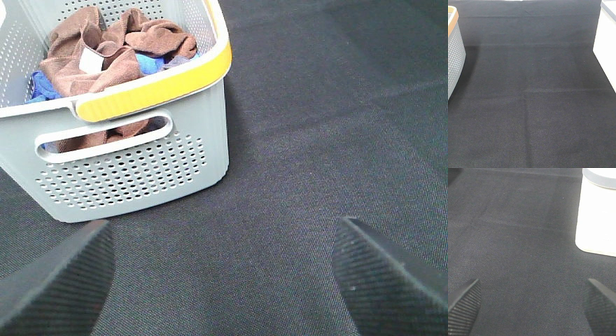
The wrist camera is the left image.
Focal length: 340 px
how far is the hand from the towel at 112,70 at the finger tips 31.9 centimetres.
